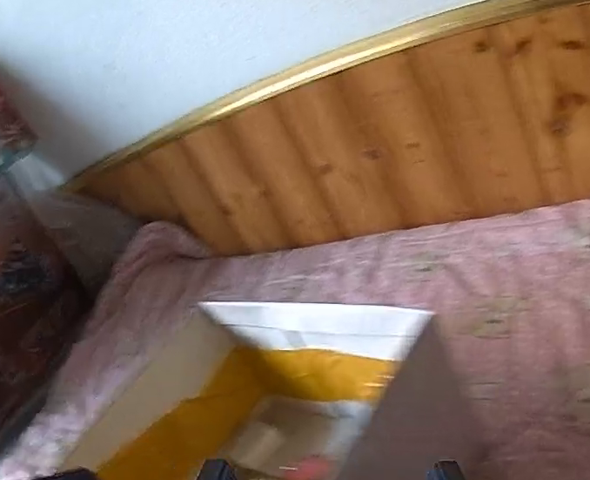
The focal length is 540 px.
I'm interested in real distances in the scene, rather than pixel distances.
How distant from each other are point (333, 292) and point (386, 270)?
2.57 inches

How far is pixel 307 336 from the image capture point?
37.0 cm

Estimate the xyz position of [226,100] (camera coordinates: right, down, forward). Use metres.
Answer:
(-0.088, -0.181, 0.674)

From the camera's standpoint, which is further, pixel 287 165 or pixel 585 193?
pixel 287 165

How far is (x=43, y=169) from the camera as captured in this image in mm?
960

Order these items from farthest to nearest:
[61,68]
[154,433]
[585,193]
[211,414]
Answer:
[61,68] → [585,193] → [211,414] → [154,433]

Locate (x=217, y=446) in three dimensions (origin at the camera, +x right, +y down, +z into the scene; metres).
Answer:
(-0.067, 0.173, 0.427)

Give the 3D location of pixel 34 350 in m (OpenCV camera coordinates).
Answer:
(-0.469, 0.180, 0.864)

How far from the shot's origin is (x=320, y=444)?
1.325ft

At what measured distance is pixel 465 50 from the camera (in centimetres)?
49.7

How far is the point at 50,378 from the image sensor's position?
820 millimetres

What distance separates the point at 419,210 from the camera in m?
0.630

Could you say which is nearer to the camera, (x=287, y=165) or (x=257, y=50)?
(x=257, y=50)

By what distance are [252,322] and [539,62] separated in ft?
1.195

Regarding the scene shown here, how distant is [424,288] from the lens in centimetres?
52.6

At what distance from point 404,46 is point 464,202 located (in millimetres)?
191

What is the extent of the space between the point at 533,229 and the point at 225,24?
0.421 metres

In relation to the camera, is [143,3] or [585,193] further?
[143,3]

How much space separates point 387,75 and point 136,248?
1.596ft

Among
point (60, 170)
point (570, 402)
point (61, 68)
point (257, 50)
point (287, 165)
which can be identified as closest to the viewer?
point (570, 402)

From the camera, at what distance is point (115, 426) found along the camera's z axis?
0.366 m

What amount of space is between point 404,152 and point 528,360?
0.973 feet

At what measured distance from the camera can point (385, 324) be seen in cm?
31.7
